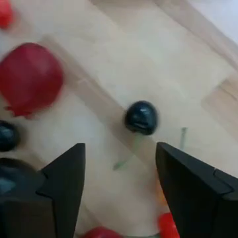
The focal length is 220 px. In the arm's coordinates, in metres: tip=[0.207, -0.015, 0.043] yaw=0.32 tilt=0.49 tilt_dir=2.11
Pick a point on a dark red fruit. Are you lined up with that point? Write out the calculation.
Dark red fruit: pixel (30, 79)
Spot straight below the gripper: (126, 151)
Offset right in the image ≈ -0.060 m
Offset up in the image ≈ 0.045 m
Image right, in the arm's axes = (cos(yaw), sin(yaw)) = (cos(0.32), sin(0.32)) = (0.949, 0.315)
Image up, in the arm's axes = (-sin(yaw), cos(yaw)) = (-0.315, 0.949)
Move = offset right * image right + offset up * image up = -0.060 * (0.949, 0.315) + 0.045 * (-0.315, 0.949) = (-0.071, 0.024) m
New position = tip + move = (0.207, -0.015) + (-0.071, 0.024) = (0.136, 0.009) m
Distance to move = sqrt((-0.071)^2 + 0.024^2) = 0.075 m
Lined up (within 0.02 m)? 0.075 >= 0.02, so no
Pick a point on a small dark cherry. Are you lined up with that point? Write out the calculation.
Small dark cherry: pixel (140, 117)
Spot straight below the gripper: (126, 151)
Offset right in the image ≈ 0.010 m
Offset up in the image ≈ 0.023 m
Image right, in the arm's axes = (cos(yaw), sin(yaw)) = (cos(0.32), sin(0.32)) = (0.949, 0.315)
Image up, in the arm's axes = (-sin(yaw), cos(yaw)) = (-0.315, 0.949)
Move = offset right * image right + offset up * image up = 0.010 * (0.949, 0.315) + 0.023 * (-0.315, 0.949) = (0.002, 0.025) m
New position = tip + move = (0.207, -0.015) + (0.002, 0.025) = (0.209, 0.010) m
Distance to move = sqrt(0.002^2 + 0.025^2) = 0.025 m
Lined up (within 0.02 m)? 0.025 >= 0.02, so no
